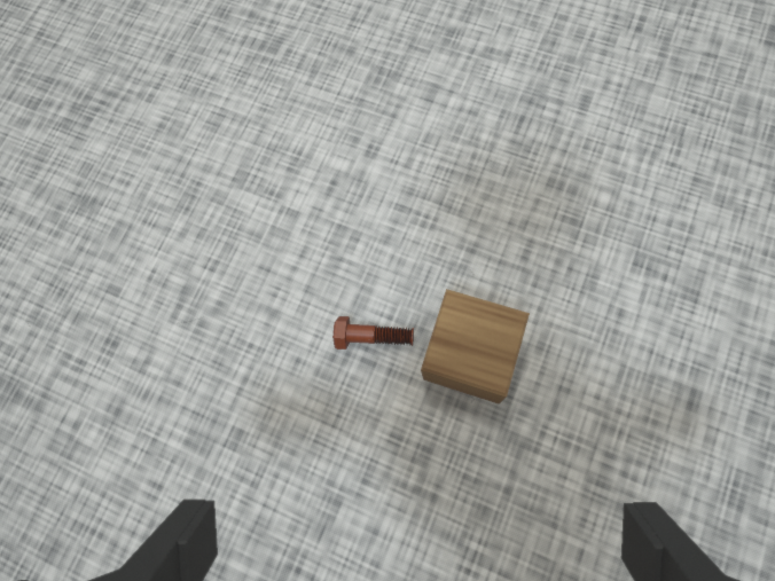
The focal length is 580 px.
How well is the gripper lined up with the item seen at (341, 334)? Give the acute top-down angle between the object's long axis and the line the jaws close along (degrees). 4
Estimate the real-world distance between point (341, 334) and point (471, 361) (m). 0.06
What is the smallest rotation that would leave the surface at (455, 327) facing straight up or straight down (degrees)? 0
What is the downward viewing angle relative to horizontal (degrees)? 73
